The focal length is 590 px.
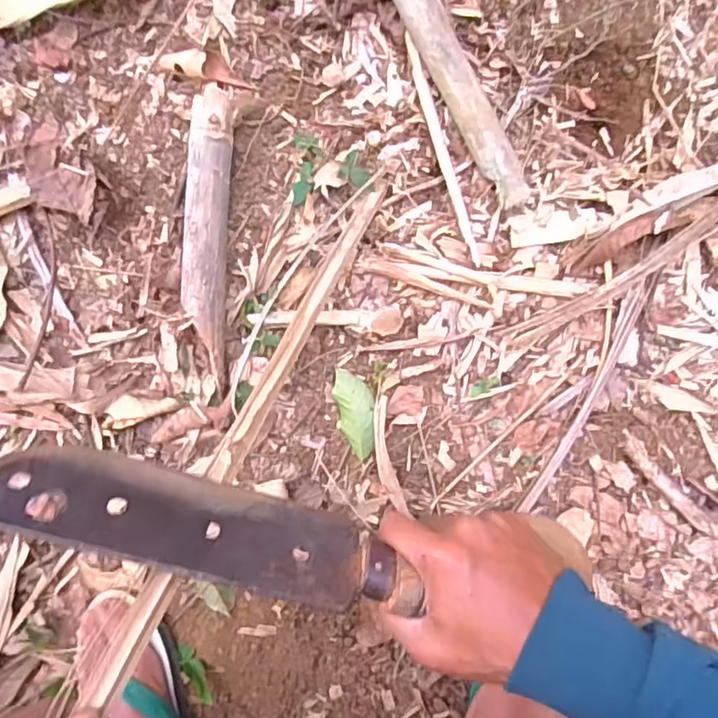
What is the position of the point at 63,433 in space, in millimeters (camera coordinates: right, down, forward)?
(-284, 72, 571)

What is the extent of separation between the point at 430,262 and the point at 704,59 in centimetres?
30.3

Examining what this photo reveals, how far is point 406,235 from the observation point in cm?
55.6

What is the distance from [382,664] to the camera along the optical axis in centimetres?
53.7

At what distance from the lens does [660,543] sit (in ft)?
1.73

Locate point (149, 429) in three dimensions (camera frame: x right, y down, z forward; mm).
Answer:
(-200, 67, 567)

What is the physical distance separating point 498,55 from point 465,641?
49.5 cm

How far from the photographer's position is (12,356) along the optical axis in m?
0.59

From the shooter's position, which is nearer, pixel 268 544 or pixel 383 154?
pixel 268 544

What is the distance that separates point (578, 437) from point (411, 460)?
0.502 ft

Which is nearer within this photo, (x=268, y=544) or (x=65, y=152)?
(x=268, y=544)

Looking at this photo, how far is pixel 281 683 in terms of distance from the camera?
0.53 m

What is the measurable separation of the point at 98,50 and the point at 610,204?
50.9 centimetres

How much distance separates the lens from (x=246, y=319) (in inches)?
21.89

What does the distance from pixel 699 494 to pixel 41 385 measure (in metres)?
0.61

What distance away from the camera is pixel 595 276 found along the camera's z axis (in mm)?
541

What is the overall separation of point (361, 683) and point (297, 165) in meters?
0.48

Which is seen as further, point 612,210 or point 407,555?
point 612,210

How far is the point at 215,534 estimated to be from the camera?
0.33 meters

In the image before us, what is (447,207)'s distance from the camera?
1.813 ft

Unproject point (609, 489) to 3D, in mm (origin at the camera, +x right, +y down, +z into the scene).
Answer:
(225, 117, 533)
